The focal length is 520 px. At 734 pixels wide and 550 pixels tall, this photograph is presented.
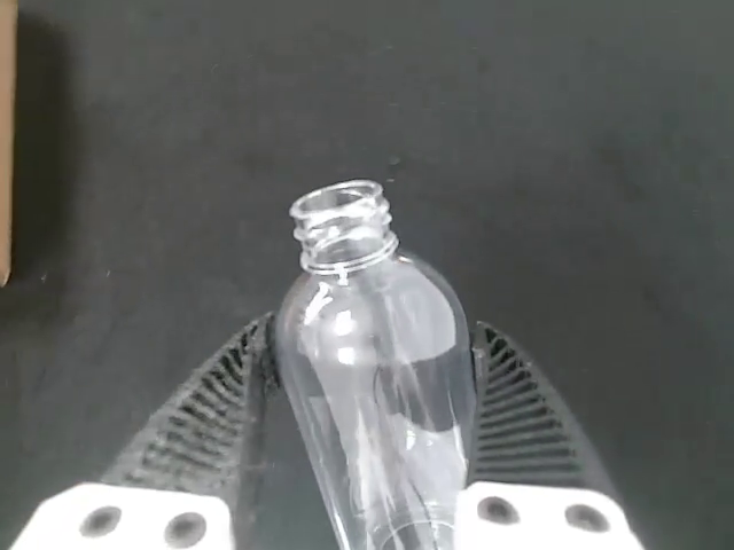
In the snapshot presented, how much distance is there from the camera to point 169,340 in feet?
0.830

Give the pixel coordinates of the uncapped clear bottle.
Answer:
[373, 345]

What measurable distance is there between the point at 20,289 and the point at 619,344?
298mm

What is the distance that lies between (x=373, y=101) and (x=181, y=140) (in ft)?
0.343

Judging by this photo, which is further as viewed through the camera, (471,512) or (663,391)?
(663,391)

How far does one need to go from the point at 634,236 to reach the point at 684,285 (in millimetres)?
35

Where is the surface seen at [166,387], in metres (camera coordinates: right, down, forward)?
(-0.092, 0.056, 0.249)

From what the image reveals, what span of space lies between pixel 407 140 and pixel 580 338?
0.445 feet

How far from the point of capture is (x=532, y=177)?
10.93 inches

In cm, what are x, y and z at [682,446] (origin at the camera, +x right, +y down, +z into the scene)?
(15.6, 8.5, 25.2)

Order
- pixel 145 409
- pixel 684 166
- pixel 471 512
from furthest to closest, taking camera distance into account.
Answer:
1. pixel 684 166
2. pixel 145 409
3. pixel 471 512

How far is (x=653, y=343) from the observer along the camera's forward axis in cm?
26.1

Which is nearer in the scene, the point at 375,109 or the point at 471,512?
the point at 471,512

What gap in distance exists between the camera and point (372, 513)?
12.3 cm

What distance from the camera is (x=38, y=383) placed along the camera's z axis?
247 millimetres

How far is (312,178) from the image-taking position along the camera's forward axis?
0.273 m

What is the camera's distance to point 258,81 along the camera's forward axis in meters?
0.285

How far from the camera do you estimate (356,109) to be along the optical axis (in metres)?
0.283
